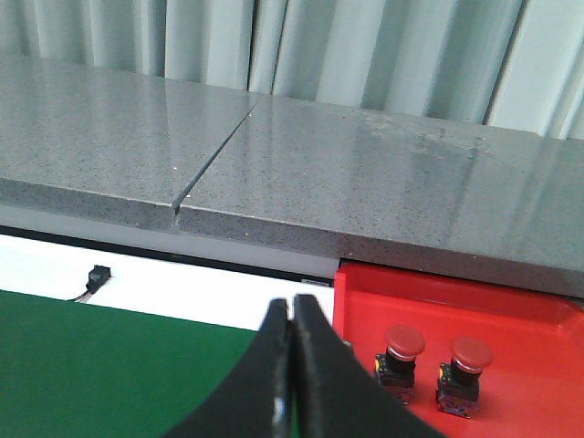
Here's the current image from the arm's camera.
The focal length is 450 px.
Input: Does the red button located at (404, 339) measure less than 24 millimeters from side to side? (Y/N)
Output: N
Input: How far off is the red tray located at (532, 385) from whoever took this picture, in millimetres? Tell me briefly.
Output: 508 millimeters or so.
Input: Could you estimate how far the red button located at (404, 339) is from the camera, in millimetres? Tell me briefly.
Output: Estimated at 443 millimeters.
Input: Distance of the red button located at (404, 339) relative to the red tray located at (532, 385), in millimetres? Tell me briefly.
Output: Approximately 186 millimeters.
